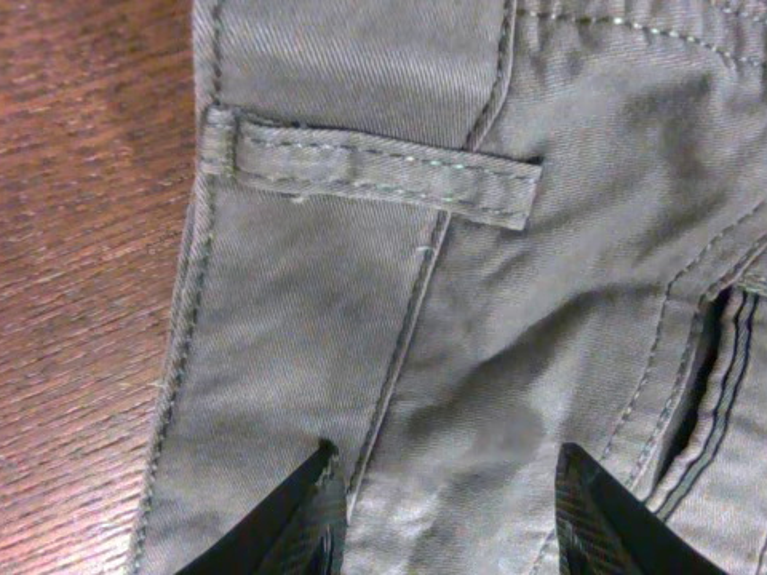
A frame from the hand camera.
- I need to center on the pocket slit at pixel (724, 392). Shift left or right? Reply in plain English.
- With the gripper as reference, the pocket slit at pixel (724, 392) sits to the right.
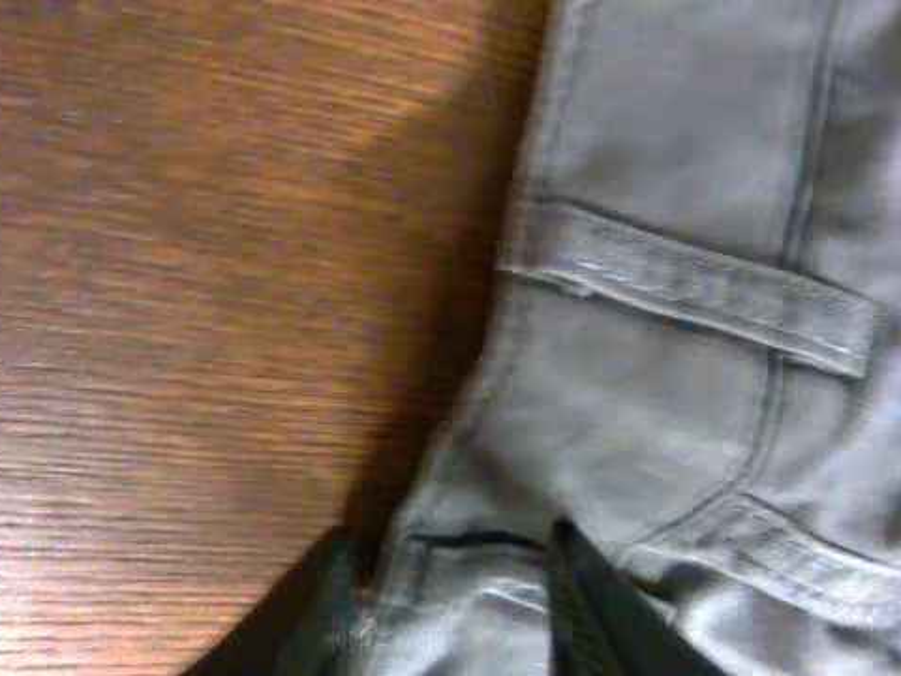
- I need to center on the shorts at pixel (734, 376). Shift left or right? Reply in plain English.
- With the gripper as reference, the shorts at pixel (734, 376) sits to the right.
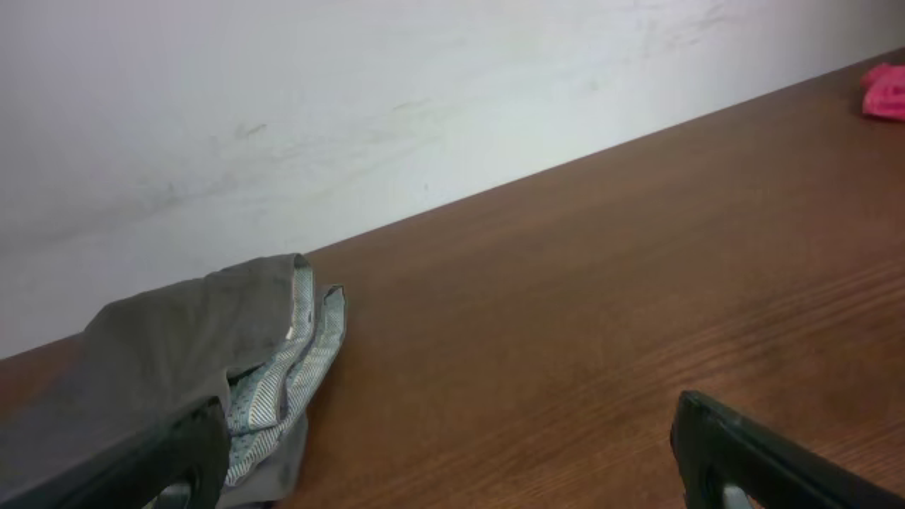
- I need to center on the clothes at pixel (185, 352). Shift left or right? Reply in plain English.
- With the gripper as reference, the clothes at pixel (185, 352) sits to the left.
